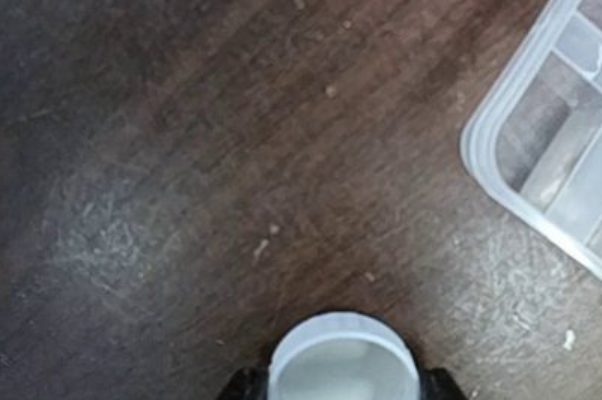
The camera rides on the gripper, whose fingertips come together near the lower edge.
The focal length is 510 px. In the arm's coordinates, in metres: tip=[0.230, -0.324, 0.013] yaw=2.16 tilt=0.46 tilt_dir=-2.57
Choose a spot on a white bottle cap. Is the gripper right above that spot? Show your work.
White bottle cap: pixel (345, 379)
Where the gripper would land: (342, 393)
Gap right in the picture ≈ 0.001 m
Gap up in the picture ≈ 0.004 m
Picture right, in the arm's axes = (cos(yaw), sin(yaw)) = (cos(2.16), sin(2.16)) = (-0.556, 0.831)
Picture up, in the arm's axes = (-sin(yaw), cos(yaw)) = (-0.831, -0.556)
Move = gap right × picture right + gap up × picture up = 0.001 × (-0.556, 0.831) + 0.004 × (-0.831, -0.556) = (-0.004, -0.001) m
Target = tip + move = (0.230, -0.324) + (-0.004, -0.001) = (0.226, -0.325) m
Length of the move = √((-0.004)² + (-0.001)²) = 0.004 m
Lined up (within 0.02 m)? 0.004 < 0.02, so yes
